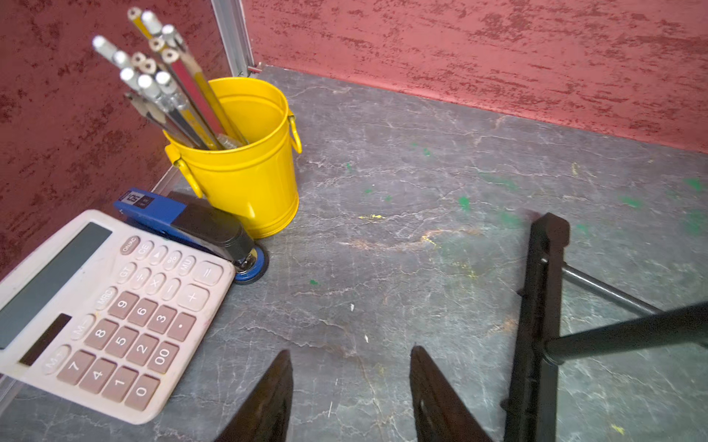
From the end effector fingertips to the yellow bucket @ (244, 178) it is 6.3 inches.
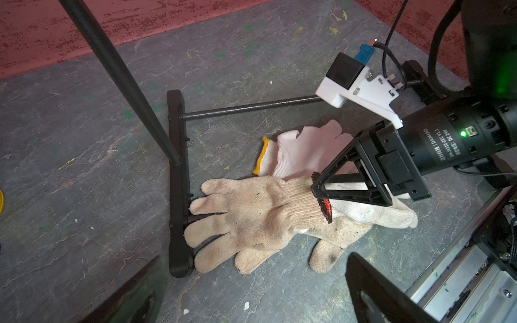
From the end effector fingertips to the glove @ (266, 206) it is 7.4 inches.
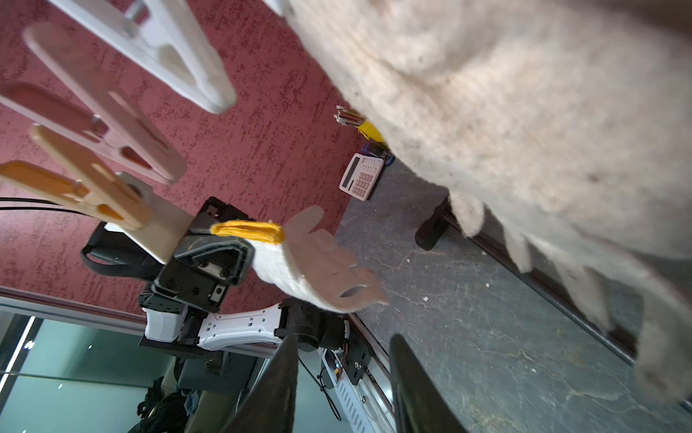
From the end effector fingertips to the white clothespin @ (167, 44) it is 4.8 inches.
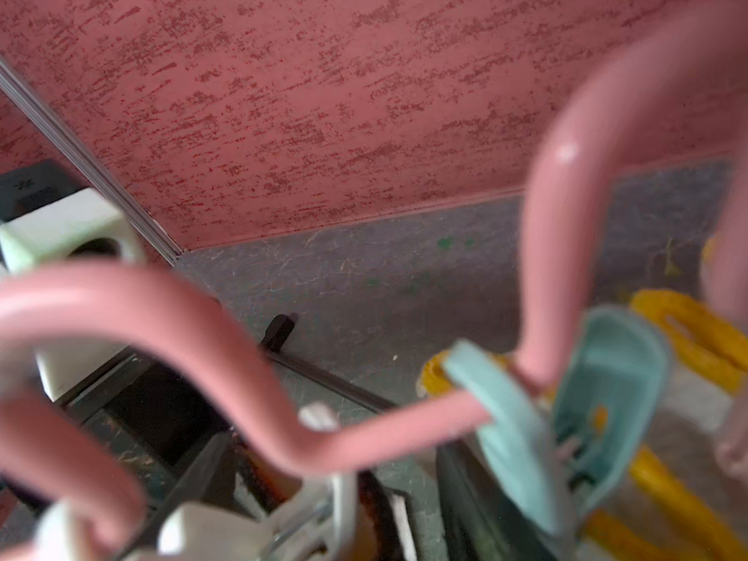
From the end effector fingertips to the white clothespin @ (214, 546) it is 1.3 inches.
